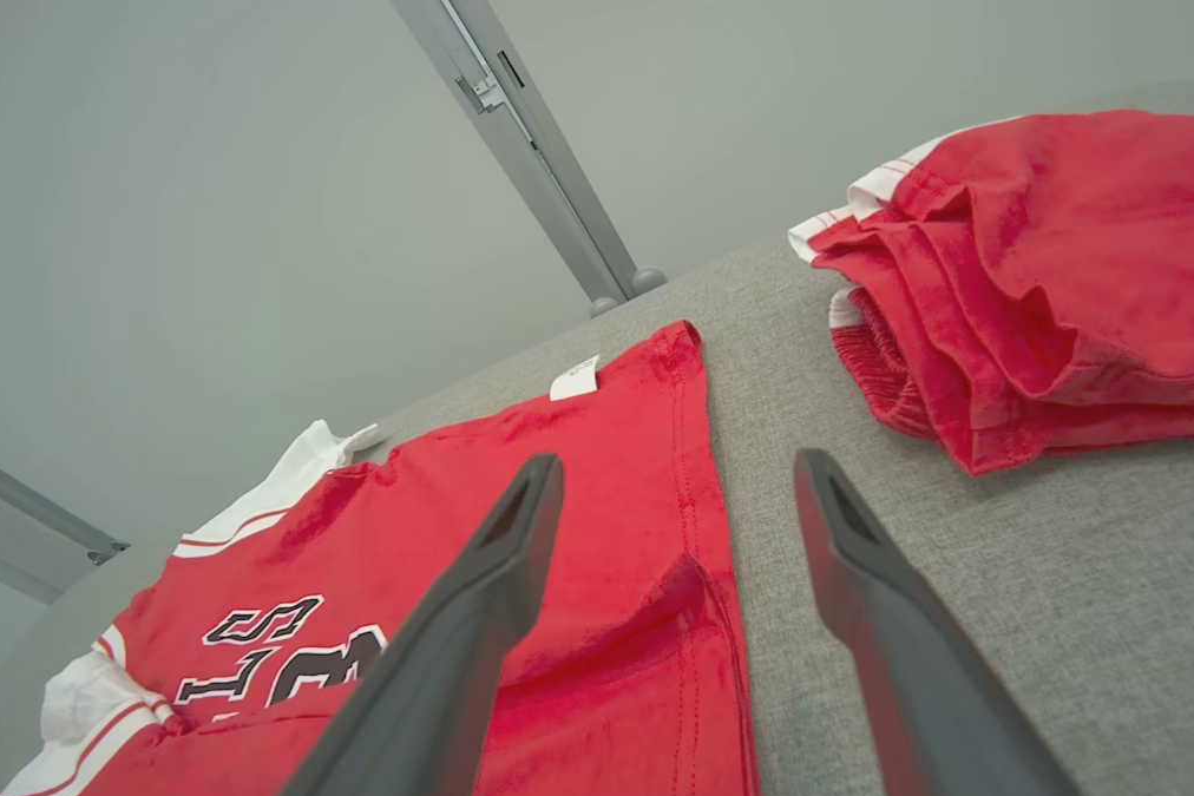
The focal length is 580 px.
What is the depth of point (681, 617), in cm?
17.8
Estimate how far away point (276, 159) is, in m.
0.576
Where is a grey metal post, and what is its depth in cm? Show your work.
Position in the image: (540, 143)
Edges: (498, 161), (556, 123)
Apparent span = √((556 - 498)² + (161 - 123)²) = 69 px
True span ≈ 6.9 cm
Depth = focal length × true span / apparent span = 580 × 6.9 / 69 = 58.0 cm
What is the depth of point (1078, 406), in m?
0.150
